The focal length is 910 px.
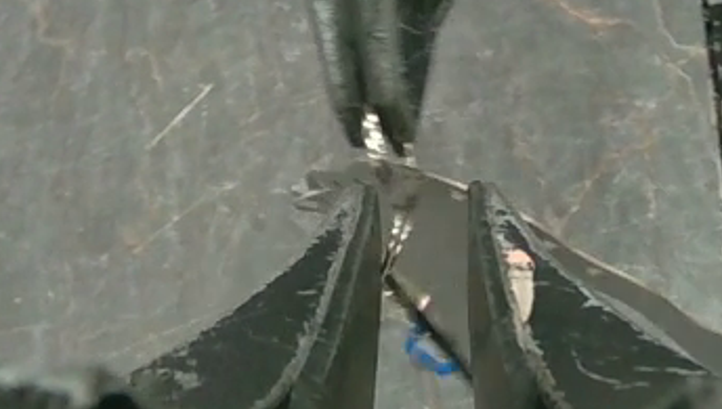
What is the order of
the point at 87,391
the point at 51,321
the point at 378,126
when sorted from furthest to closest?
1. the point at 51,321
2. the point at 378,126
3. the point at 87,391

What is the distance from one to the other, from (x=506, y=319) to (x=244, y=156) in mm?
576

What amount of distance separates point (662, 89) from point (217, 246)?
12.23 inches

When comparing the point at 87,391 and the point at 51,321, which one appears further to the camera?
the point at 51,321

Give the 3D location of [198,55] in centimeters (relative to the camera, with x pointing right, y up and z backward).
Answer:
(-13.0, 12.1, -73.2)

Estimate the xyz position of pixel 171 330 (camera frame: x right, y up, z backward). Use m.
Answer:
(-0.121, -0.079, -0.613)

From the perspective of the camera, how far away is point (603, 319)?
0.300 ft

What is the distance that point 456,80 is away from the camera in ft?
2.037

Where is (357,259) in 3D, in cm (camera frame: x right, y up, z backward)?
(0.0, -0.6, -11.4)

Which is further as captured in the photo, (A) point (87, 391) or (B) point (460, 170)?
(B) point (460, 170)

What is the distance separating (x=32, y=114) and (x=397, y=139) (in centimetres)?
67.9

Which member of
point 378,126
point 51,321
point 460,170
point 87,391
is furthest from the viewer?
point 51,321

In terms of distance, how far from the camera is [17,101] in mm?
786

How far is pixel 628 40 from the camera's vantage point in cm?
58.3

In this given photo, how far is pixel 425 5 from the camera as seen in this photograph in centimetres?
17.0

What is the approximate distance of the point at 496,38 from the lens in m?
0.626

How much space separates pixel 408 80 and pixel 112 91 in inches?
25.01

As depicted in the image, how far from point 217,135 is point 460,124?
0.188m

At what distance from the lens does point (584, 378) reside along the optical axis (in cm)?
7.7

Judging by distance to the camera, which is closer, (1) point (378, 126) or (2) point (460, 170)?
(1) point (378, 126)

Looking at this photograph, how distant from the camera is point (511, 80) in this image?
60.3 cm

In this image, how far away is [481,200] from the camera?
13.9cm

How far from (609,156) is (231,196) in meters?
0.261
